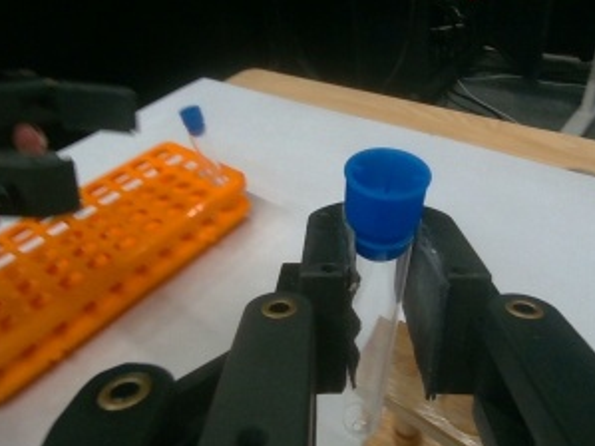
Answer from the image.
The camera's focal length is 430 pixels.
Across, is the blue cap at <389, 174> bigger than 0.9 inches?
no

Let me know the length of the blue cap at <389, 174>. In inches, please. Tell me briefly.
About 0.8 inches, I think.

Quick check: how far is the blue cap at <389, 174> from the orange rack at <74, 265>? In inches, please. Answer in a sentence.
The distance is about 12.3 inches.

